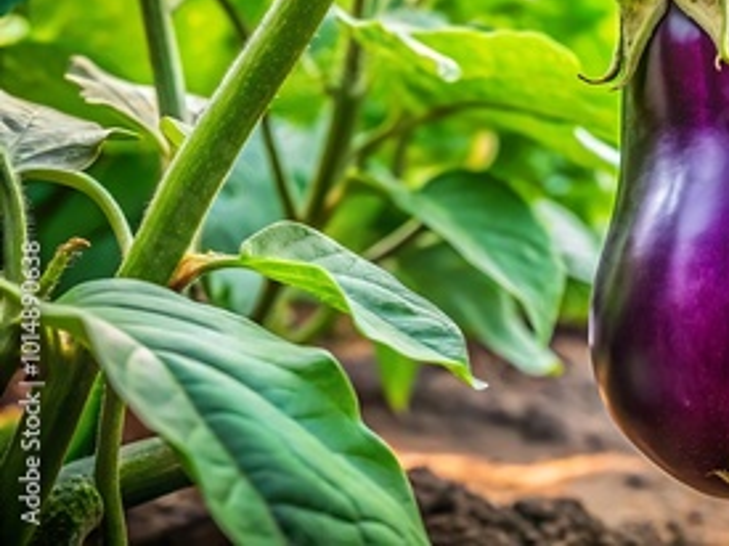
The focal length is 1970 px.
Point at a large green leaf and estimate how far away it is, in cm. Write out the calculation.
Position in the image: (489, 72)
Edges: (348, 25), (616, 104)
Size in the image = √((616 - 348)² + (104 - 25)²) = 279 px
Physical size ≈ 10.7 cm
Distance = focal length × physical size / size in the image = 1970 × 10.7 / 279 = 75.6 cm
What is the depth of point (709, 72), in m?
0.571
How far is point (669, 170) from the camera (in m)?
0.565
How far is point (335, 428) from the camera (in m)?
0.520
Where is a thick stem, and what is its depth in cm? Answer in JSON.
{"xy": [253, 83], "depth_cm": 59.0}
